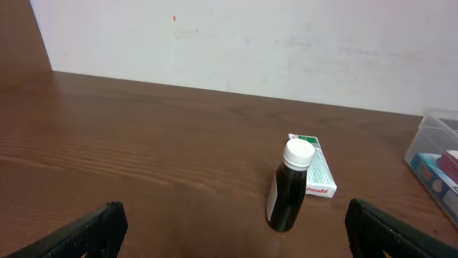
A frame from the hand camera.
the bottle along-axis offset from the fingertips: 12 cm
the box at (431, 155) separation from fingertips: 42 cm
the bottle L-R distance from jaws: 6 cm right
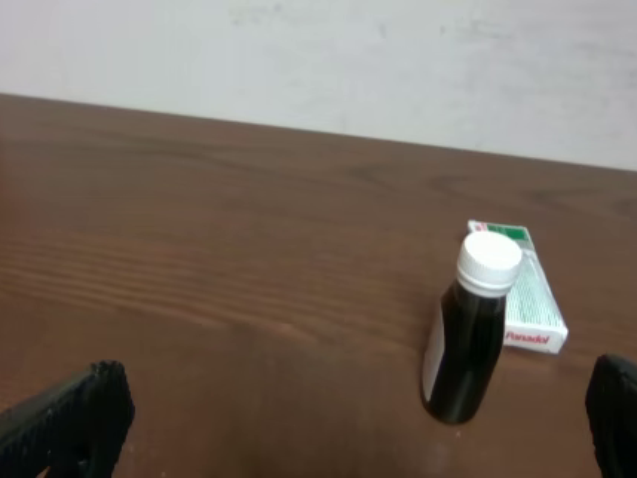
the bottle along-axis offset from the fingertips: 12 cm
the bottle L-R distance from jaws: 6 cm right
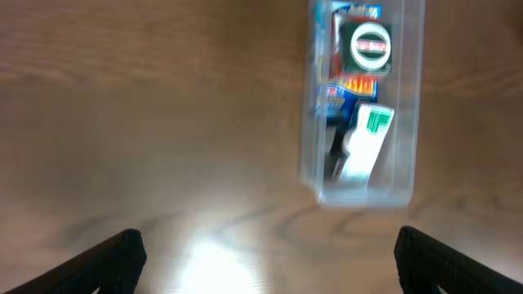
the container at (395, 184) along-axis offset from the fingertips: 23 cm
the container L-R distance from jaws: 18 cm right
